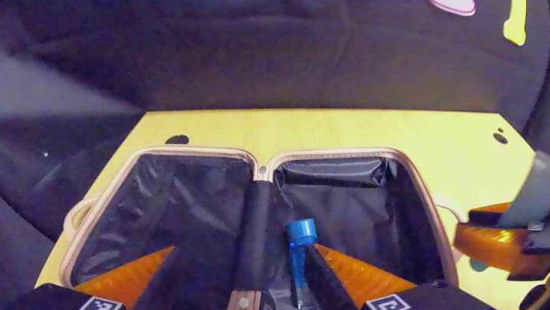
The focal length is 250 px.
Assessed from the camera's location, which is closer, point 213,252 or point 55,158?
point 213,252

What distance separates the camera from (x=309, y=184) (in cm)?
39.2

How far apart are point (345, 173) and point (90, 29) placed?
1.768ft

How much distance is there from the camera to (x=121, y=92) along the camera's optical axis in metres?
0.479

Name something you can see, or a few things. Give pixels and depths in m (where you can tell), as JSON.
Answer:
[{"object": "pale grey sachet", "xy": [537, 188]}, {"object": "open suitcase", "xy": [181, 149], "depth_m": 0.390}, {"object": "blue capped tube", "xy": [299, 259]}]

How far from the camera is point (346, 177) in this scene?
38.4 centimetres

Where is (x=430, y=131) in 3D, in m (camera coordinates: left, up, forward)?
(-0.397, 0.059, 0.538)

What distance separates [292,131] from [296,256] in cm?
32.2

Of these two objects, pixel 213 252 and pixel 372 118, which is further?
pixel 372 118

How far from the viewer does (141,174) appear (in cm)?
36.3

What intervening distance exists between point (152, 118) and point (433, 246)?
2.137ft

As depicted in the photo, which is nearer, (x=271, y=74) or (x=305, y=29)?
(x=305, y=29)

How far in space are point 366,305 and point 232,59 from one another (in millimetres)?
455

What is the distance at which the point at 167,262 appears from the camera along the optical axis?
11.5cm

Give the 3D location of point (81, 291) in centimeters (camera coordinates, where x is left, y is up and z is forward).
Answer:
(7.9, -7.0, 6.6)

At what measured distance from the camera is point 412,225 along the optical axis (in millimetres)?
299

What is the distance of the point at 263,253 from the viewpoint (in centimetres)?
26.1

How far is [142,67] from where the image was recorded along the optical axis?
418 mm
